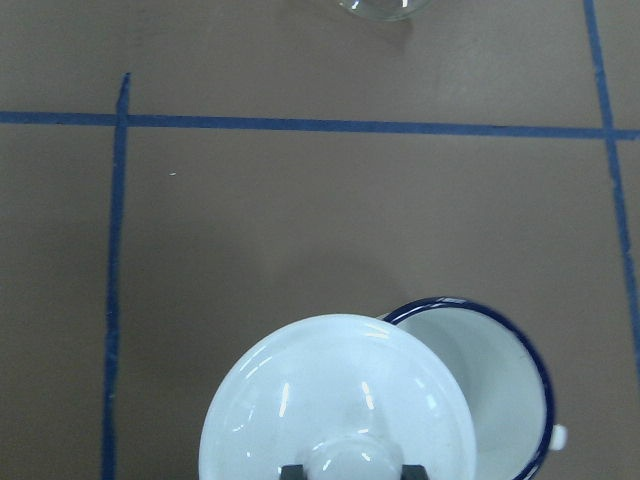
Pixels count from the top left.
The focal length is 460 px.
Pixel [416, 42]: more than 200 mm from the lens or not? Yes
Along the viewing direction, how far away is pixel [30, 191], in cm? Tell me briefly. The distance between the lens and pixel [30, 191] is 35.1 cm.
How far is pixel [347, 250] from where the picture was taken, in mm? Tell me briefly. Pixel [347, 250] sits 359 mm from the camera.
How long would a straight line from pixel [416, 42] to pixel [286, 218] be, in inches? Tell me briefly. The Euclidean distance from pixel [416, 42] to pixel [286, 218] measures 7.3 in.
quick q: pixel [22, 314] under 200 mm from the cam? No
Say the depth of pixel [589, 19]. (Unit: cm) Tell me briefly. In camera coordinates, pixel [589, 19] has a depth of 40.3 cm.
